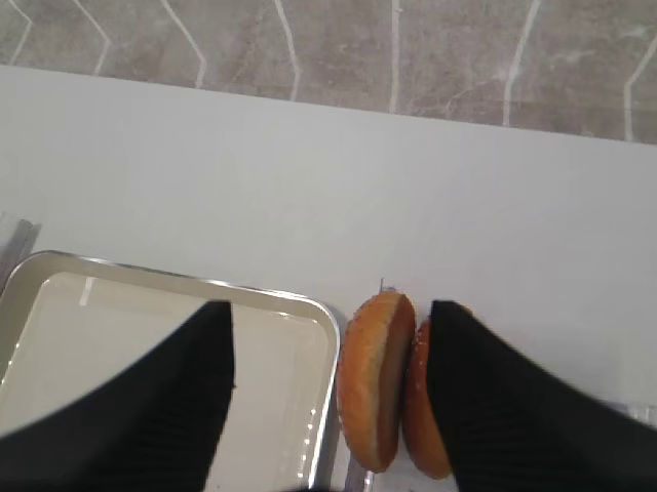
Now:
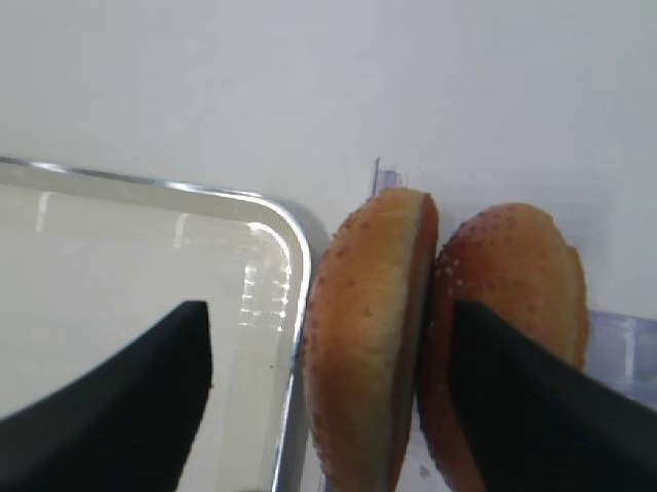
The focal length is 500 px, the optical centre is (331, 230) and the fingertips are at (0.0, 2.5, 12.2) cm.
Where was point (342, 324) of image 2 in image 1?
[356, 349]
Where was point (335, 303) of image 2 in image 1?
[353, 341]
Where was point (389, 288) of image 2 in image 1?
[379, 333]
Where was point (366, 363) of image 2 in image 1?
[367, 365]
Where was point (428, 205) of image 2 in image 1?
[404, 300]
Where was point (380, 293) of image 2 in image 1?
[375, 335]
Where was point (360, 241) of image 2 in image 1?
[367, 312]
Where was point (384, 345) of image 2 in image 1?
[375, 357]
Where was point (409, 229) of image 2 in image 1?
[391, 308]
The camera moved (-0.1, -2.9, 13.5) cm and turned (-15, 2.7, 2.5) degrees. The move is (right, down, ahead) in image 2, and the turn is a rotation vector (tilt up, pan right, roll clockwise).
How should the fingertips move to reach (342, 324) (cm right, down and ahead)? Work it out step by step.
In image 1: (356, 349)
Lens distortion: small
With the camera's turn undone = (356, 349) rotated by (15, -2.7, -2.5) degrees = (334, 215)
Disparity in y = 215 - 324 = -109 px
Pixels from centre = 215 - 230 = -15 px
Depth = (focal length * move down - pixels from centre * move ahead) / disparity = (500 * (-2.9) - (-15) * 13.5) / (-109) = (-1450 - (-202.5)) / (-109) = -1247.5 / (-109) = 11.4 cm
Right of the camera = (x - centre x) * depth / focal length = (342 - 331) * 11.4 / 500 = 0.3 cm
Down from the camera = (y - centre y) * depth / focal length = (324 - 230) * 11.4 / 500 = 2.1 cm
From the fingertips = (right, down, depth) - fingertips = (0.3, 2.1, 11.4) - (0.0, 2.5, 12.2) = (0.3, -0.4, -0.8) cm
Between the fingers? yes
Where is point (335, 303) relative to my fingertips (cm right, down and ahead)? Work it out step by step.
In image 1: (353, 341)
Lens distortion: small
With the camera's turn undone = (353, 341) rotated by (15, -2.7, -2.5) degrees = (331, 208)
Disparity in y = 208 - 303 = -95 px
Pixels from centre = 208 - 230 = -22 px
Depth = (focal length * move down - pixels from centre * move ahead) / disparity = (500 * (-2.9) - (-22) * 13.5) / (-95) = (-1450 - (-297)) / (-95) = -1153 / (-95) = 12.1 cm
Right of the camera = (x - centre x) * depth / focal length = (335 - 331) * 12.1 / 500 = 0.1 cm
Down from the camera = (y - centre y) * depth / focal length = (303 - 230) * 12.1 / 500 = 1.8 cm
From the fingertips = (right, down, depth) - fingertips = (0.1, 1.8, 12.1) - (0.0, 2.5, 12.2) = (0.1, -0.7, -0.1) cm
Between the fingers? yes
